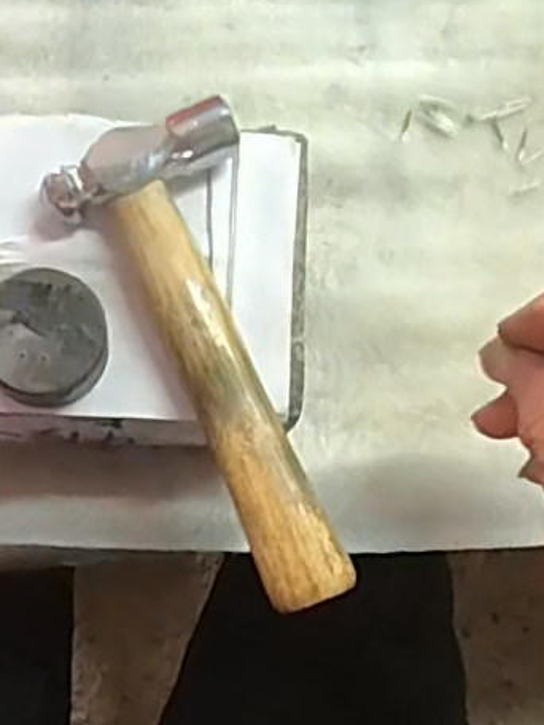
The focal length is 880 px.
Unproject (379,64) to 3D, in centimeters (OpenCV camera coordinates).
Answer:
(4.0, -11.7, 37.3)

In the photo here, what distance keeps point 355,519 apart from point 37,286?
0.479 feet

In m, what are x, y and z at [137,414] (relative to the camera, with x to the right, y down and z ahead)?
(-0.042, 0.016, 0.268)

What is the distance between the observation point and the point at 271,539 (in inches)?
9.83

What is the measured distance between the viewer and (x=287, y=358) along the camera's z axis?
0.278 meters

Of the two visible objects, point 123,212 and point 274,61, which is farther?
point 274,61

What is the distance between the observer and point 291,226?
288mm

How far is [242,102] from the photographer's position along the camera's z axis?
0.360 metres

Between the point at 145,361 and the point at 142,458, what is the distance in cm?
6.5

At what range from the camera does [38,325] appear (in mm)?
248

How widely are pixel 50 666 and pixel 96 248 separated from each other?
0.747 feet

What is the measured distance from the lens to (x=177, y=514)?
1.020ft

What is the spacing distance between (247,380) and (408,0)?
0.205 meters

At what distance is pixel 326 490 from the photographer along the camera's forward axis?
327 mm

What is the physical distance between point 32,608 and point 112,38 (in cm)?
25.0

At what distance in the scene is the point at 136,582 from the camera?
0.822 meters

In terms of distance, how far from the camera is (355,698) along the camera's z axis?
44.2cm

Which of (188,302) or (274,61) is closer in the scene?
(188,302)

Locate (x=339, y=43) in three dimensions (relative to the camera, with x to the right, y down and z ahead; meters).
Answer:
(0.025, -0.126, 0.373)

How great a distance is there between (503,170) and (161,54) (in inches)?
5.63
